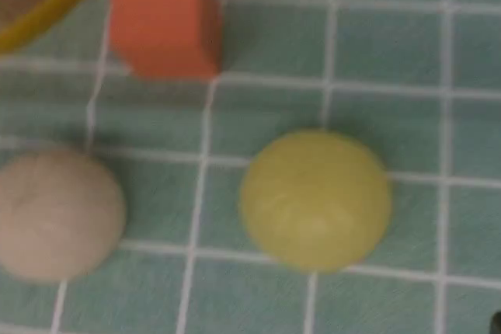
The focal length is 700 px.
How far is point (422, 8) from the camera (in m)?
0.302
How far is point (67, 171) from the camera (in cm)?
26.2
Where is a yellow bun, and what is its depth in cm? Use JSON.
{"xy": [315, 199], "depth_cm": 24.2}
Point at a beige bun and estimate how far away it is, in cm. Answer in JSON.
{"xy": [50, 215], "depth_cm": 25.4}
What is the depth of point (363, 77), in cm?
29.6
